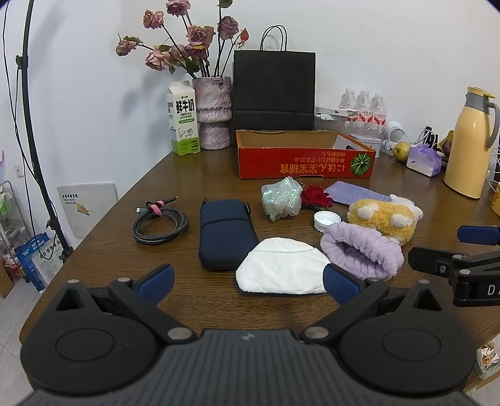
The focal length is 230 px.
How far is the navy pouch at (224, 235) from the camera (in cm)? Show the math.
True size ~ 7.0 cm
Opposite edges: (200, 235), (256, 235)
Apparent size = 256 - 200 = 56 px
Depth = focal length * true size / apparent size = 230 * 7.0 / 56 = 28.8 cm
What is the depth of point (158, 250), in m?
0.299
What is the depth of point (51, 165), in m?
0.914
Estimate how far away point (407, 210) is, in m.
0.265
